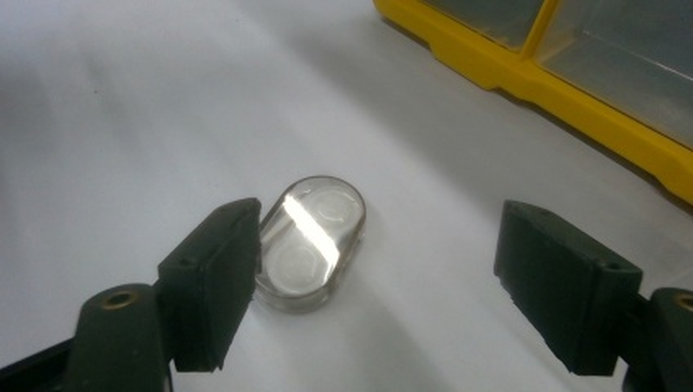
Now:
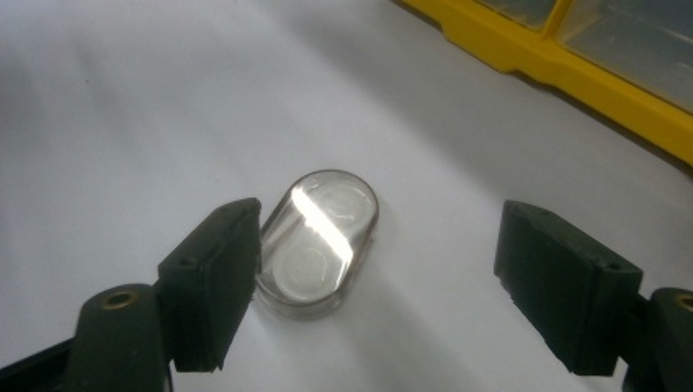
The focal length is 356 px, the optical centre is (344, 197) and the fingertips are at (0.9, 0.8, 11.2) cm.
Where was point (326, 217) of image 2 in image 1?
[315, 221]
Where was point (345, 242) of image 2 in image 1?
[332, 244]
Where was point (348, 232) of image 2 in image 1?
[337, 233]
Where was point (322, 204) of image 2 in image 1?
[314, 208]
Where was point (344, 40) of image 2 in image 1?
[338, 56]
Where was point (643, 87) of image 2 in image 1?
[612, 104]
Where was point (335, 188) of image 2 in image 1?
[326, 193]
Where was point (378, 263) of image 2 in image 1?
[364, 262]
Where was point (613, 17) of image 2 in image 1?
[587, 40]
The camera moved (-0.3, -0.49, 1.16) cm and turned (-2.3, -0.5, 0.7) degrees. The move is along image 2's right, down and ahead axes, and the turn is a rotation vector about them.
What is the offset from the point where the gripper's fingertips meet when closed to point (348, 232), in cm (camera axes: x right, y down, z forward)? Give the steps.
Match in image 1: (337, 233)
Lens distortion: small, but there's too little parallax to triangulate reliably
Depth by eye ≈ 13.9 cm
Right of the camera = (x - centre x) * depth / focal length = (348 - 344) * 13.9 / 356 = 0.2 cm
Down from the camera = (y - centre y) * depth / focal length = (232 - 197) * 13.9 / 356 = 1.4 cm
Offset = (right, down, depth) - fingertips = (0.2, 1.4, 13.9) - (0.9, 0.8, 11.2) = (-0.7, 0.6, 2.7) cm
If I closed now, would that point be between the fingertips? no
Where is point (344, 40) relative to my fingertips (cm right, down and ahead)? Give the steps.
Match in image 1: (338, 56)
Lens distortion: small
Without the rotation = (338, 56) rotated by (2.3, 0.5, -0.7) degrees = (339, 39)
Shift in x = 339 - 344 = -5 px, too small to triangulate
Depth by eye ≈ 24.5 cm
Right of the camera = (x - centre x) * depth / focal length = (344 - 344) * 24.5 / 356 = 0.0 cm
Down from the camera = (y - centre y) * depth / focal length = (40 - 197) * 24.5 / 356 = -10.8 cm
Offset = (right, down, depth) - fingertips = (0.0, -10.8, 24.5) - (0.9, 0.8, 11.2) = (-0.9, -11.6, 13.3) cm
If I closed now, would that point be between the fingertips? no
